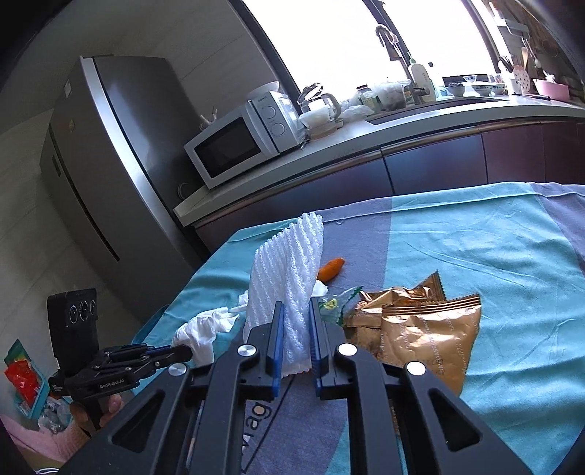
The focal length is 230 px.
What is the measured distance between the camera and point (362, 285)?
24.5 cm

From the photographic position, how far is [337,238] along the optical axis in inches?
13.40

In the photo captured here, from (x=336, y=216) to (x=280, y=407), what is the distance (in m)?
0.313

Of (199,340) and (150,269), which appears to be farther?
(150,269)

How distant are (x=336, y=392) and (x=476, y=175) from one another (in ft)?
2.444

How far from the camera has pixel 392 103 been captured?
31.56 inches

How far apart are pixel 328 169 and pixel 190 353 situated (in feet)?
1.849

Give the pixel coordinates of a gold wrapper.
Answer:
[420,329]

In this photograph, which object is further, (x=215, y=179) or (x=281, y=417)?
(x=215, y=179)

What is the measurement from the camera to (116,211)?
72.6cm

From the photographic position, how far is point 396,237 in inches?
10.94

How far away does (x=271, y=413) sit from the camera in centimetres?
16.3

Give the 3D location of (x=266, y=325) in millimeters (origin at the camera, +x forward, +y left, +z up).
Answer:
(98, 13, -33)

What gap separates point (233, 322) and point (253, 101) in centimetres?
78.9

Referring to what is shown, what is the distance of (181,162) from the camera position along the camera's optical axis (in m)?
0.881

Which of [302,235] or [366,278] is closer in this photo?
[302,235]

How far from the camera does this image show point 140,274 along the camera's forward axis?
0.949 metres

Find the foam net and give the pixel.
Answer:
(288, 278)

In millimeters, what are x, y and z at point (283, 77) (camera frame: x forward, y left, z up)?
(949, 61, 956)
